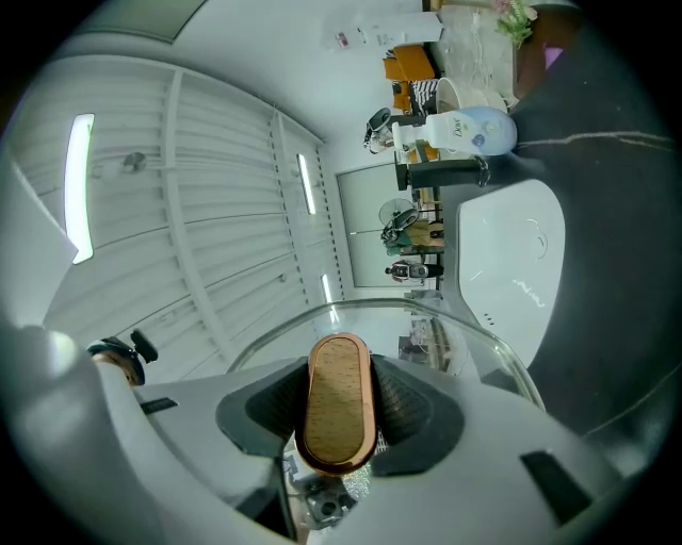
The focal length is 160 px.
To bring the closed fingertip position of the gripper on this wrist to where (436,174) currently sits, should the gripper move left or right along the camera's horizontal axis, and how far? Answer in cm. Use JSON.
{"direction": "right", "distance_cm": 19.6}

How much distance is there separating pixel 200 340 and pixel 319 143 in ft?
16.168

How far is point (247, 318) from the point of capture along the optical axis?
2024 millimetres

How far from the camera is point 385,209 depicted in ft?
10.580

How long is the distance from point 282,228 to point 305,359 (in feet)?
9.775

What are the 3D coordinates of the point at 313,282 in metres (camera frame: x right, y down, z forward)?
(-0.621, 0.065, 3.477)

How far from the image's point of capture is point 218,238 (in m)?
1.658

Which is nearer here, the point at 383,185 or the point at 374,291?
the point at 383,185

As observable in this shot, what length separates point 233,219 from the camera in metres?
1.836

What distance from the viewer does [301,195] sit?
3157 millimetres

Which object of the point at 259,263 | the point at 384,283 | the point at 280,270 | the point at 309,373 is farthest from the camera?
the point at 384,283

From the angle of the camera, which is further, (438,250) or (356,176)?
(356,176)

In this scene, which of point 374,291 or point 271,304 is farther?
point 374,291

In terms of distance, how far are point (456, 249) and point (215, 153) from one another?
2.751 meters

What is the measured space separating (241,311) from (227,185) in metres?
1.713

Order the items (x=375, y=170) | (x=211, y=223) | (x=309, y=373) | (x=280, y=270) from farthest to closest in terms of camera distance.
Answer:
1. (x=375, y=170)
2. (x=280, y=270)
3. (x=211, y=223)
4. (x=309, y=373)

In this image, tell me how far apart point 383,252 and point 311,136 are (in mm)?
3567

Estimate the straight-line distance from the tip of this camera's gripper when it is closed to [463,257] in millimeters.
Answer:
564

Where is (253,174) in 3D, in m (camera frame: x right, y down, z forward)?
(-1.391, -1.655, 2.053)

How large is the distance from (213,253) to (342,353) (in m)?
2.174

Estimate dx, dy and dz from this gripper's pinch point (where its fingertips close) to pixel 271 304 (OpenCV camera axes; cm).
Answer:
(-113.8, 35.5, 234.6)

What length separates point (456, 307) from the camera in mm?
506

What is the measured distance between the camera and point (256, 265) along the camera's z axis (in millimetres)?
2203

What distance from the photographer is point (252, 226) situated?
2.115m

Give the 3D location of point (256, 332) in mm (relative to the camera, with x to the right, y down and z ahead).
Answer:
(-1265, 781, 2141)

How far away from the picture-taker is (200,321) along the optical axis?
141.5cm

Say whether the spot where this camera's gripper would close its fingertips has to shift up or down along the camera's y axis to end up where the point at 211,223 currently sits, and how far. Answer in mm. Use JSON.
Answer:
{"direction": "up", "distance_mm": 735}
